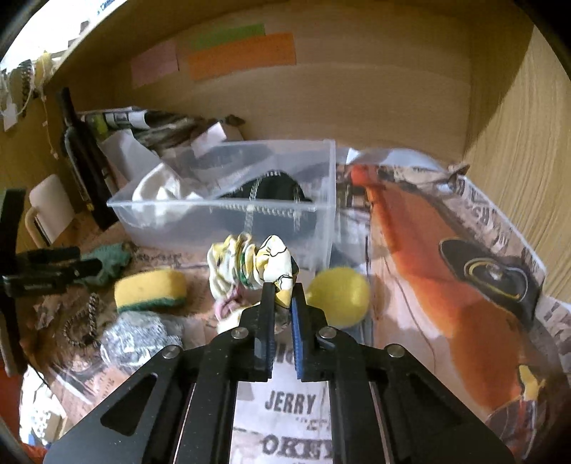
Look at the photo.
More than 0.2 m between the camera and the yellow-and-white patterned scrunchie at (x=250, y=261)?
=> no
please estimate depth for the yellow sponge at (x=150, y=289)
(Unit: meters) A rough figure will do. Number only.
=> 0.15
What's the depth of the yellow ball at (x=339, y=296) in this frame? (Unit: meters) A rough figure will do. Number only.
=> 0.14
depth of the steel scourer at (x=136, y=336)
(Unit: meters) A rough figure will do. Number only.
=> 0.12
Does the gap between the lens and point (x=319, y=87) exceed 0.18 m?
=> yes
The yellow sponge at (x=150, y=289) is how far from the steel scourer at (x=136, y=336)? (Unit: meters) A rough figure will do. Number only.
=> 0.04
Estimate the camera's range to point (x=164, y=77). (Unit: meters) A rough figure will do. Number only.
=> 0.33
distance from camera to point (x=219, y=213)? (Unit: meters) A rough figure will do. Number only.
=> 0.18
